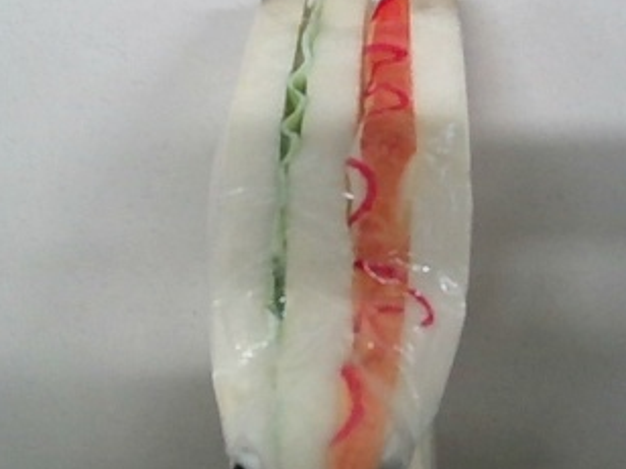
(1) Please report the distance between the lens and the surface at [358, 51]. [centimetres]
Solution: 16.8 cm
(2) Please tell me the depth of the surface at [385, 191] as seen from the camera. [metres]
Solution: 0.147 m
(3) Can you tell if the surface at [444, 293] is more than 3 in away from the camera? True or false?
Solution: True
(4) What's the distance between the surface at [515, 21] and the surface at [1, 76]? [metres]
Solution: 0.141 m
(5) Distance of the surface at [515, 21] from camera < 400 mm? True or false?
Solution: True
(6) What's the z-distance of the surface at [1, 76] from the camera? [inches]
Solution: 8.7 in
